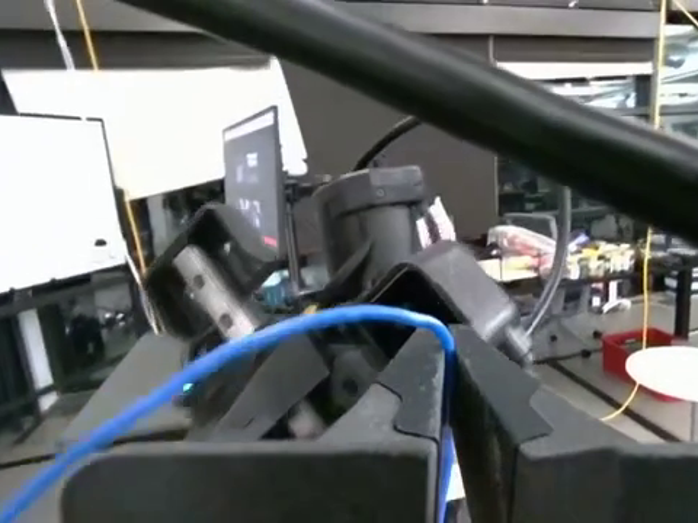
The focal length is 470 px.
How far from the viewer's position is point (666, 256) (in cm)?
228.2

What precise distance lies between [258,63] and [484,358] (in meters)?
3.27

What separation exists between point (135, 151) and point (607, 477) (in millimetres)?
3303

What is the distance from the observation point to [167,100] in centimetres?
298.2

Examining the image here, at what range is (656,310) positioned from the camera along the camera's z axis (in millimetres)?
3318

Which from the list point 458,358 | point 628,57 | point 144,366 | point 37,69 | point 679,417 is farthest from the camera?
point 628,57

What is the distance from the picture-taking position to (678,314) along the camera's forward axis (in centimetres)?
276.1

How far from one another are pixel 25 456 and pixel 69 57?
2148 mm

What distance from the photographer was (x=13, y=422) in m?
2.71

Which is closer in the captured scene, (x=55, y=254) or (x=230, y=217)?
(x=230, y=217)

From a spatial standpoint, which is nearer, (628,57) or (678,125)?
(628,57)

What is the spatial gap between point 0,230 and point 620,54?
13.587ft

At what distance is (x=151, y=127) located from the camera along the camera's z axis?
9.810ft

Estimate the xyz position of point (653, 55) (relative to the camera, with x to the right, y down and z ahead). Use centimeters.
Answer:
(241.5, -163.7, 345.4)

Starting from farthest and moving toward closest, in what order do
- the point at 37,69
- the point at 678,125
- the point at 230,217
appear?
the point at 678,125 → the point at 37,69 → the point at 230,217

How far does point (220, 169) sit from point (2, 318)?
1395 millimetres

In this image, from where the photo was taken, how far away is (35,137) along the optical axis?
8.321 feet

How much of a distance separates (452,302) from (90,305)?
3.46 metres

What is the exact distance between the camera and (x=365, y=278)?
0.24 m

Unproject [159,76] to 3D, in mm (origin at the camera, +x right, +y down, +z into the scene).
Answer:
(-1126, -1113, 2951)

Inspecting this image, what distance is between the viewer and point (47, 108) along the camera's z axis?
9.394 ft

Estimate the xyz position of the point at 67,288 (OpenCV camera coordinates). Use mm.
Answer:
(-1525, 148, 2739)

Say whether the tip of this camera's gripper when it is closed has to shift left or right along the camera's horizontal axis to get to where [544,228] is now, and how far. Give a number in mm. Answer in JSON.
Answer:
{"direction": "right", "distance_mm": 1159}

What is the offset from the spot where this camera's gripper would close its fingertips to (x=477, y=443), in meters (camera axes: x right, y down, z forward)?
(-0.002, 0.011, -0.032)

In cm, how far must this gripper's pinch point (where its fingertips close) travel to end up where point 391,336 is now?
7.0

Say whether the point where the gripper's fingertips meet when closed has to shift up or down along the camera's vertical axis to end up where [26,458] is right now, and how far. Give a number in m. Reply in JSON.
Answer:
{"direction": "down", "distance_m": 0.971}
